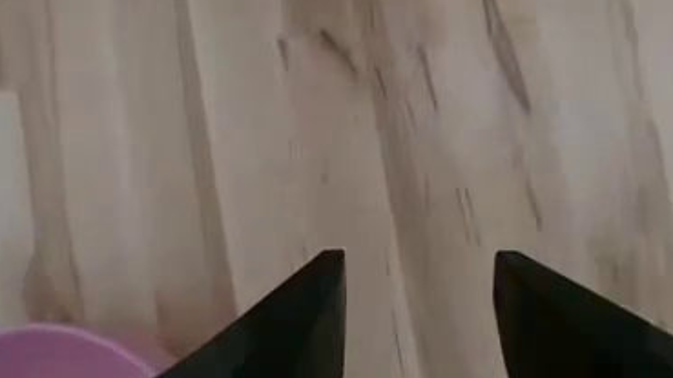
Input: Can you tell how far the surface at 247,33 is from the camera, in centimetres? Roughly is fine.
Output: 31
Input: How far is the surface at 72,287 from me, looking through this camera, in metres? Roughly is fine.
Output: 0.32
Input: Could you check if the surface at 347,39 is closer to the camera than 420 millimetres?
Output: yes
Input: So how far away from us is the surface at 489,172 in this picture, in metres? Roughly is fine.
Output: 0.29
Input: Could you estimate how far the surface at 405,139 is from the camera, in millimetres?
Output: 297
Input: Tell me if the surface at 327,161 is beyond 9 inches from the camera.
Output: yes
